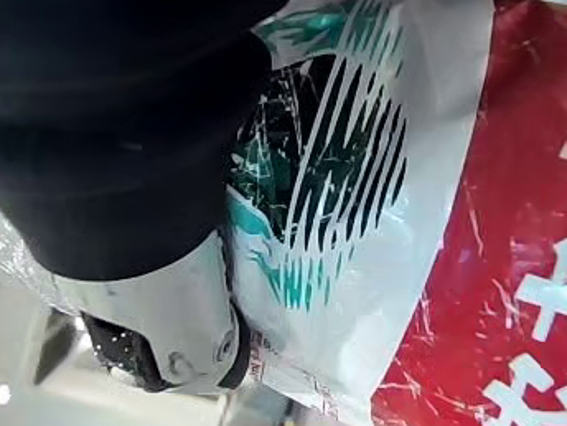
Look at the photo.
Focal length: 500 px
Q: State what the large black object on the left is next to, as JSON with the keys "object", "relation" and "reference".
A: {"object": "large black object", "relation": "next to", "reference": "red and white plastic package"}
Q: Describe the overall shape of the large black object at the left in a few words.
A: Roughly cylindrical
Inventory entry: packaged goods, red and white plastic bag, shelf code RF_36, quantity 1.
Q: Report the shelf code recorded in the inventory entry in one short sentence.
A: The shelf code is RF_36.
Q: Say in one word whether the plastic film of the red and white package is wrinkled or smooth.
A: Wrinkled
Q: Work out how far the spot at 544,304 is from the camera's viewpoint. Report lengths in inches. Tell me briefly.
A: Somewhere near 2.6 inches.
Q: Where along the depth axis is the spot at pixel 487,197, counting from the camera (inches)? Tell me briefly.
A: Looks like 2.7 inches.
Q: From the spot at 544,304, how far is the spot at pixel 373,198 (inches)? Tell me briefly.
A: Close to 1.1 inches.
